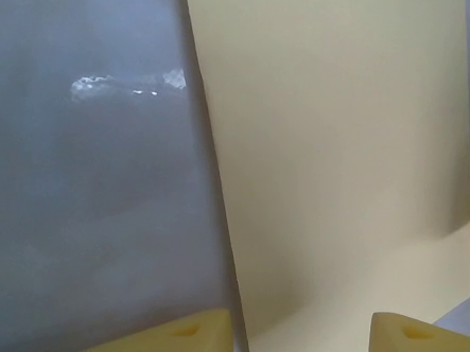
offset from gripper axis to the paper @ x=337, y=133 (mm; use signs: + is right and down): [9, -34]
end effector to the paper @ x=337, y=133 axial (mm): 35
